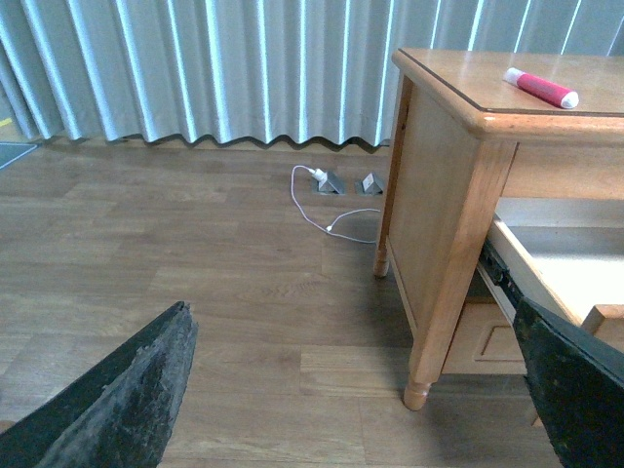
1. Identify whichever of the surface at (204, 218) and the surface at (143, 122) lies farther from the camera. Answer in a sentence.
Between the surface at (204, 218) and the surface at (143, 122), the greater distance from the camera belongs to the surface at (143, 122).
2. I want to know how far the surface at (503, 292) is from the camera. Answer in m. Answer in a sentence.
The camera sees the surface at (503, 292) at a depth of 0.42 metres.
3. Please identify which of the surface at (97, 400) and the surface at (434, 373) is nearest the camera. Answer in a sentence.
The surface at (97, 400) and the surface at (434, 373) differ in depth, and the closer of them is the surface at (97, 400).
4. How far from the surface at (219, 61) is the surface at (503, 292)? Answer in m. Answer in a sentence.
A string stretched from the surface at (503, 292) to the surface at (219, 61) would measure 1.43 metres.
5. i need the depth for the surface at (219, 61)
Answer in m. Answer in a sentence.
The surface at (219, 61) sits 1.51 metres from the camera.
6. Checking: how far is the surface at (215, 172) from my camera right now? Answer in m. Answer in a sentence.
The surface at (215, 172) has a depth from the camera of 1.51 metres.
